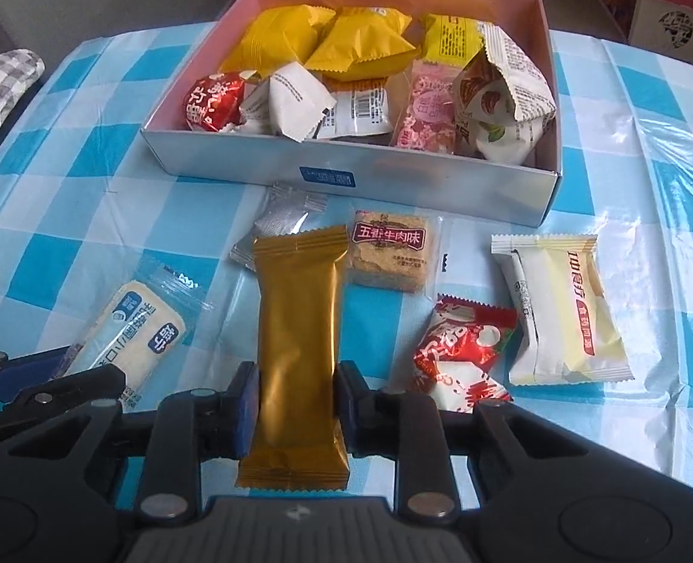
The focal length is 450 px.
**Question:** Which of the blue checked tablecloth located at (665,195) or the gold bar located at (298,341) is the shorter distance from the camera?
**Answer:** the gold bar

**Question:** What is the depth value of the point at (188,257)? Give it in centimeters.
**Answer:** about 26.1 cm

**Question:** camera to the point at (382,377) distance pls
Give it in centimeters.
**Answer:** about 21.3 cm

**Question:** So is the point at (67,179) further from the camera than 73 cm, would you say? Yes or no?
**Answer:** no

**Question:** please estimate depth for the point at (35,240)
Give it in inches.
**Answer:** about 11.0 in

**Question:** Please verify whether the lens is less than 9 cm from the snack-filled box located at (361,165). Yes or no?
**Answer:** no

